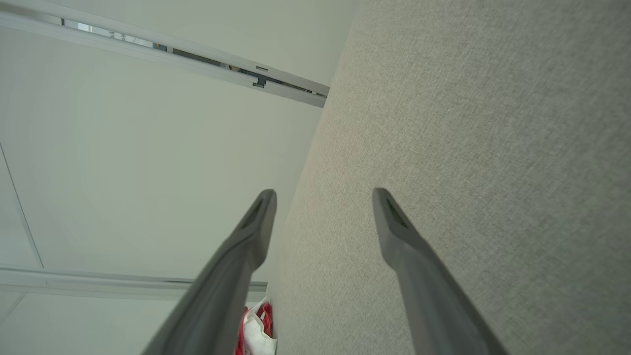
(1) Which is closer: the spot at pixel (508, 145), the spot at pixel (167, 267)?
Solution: spot at pixel (508, 145)
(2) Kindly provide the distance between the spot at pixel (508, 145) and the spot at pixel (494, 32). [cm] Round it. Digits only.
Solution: 7
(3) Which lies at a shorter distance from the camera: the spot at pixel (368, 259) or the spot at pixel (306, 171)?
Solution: spot at pixel (368, 259)
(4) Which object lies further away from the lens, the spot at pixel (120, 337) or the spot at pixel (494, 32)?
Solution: spot at pixel (120, 337)
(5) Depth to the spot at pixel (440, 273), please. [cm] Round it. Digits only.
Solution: 7
